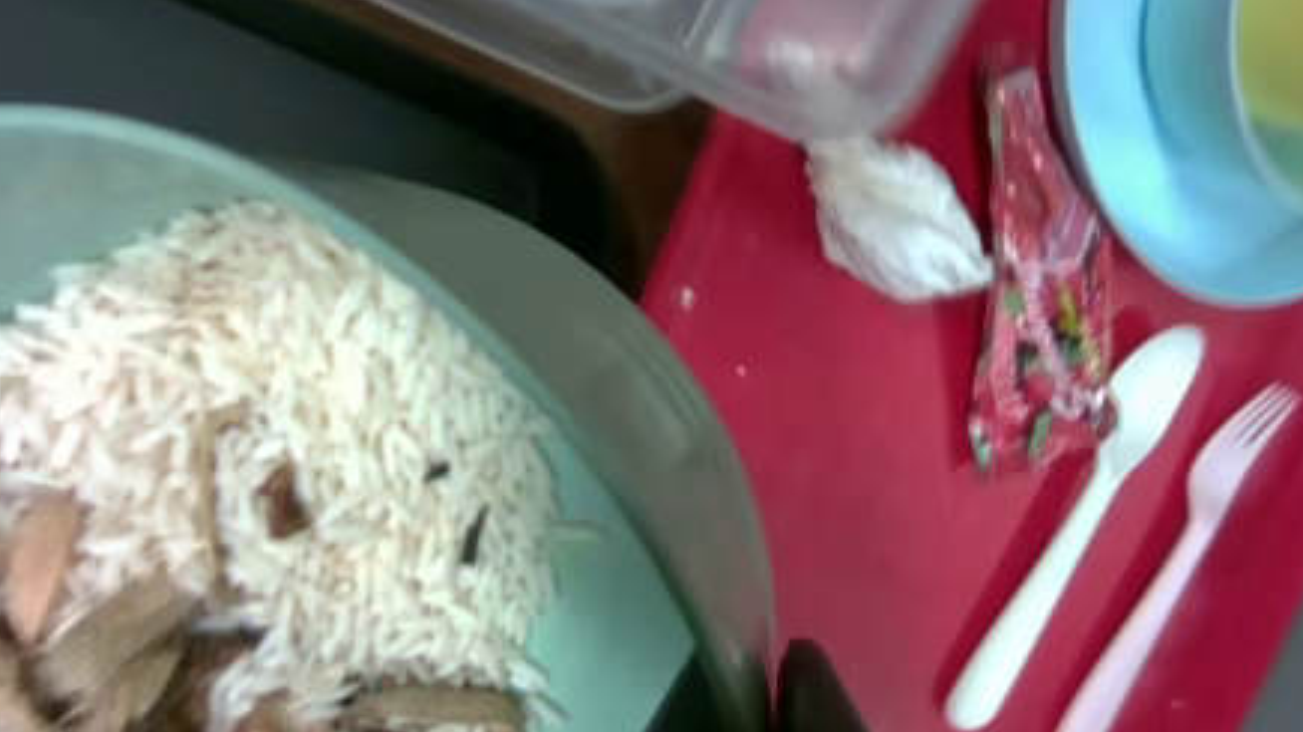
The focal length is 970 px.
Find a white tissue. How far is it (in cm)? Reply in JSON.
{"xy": [895, 222], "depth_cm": 26.0}
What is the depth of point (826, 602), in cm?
31.0
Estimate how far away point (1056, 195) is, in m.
0.29
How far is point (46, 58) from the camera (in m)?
0.20
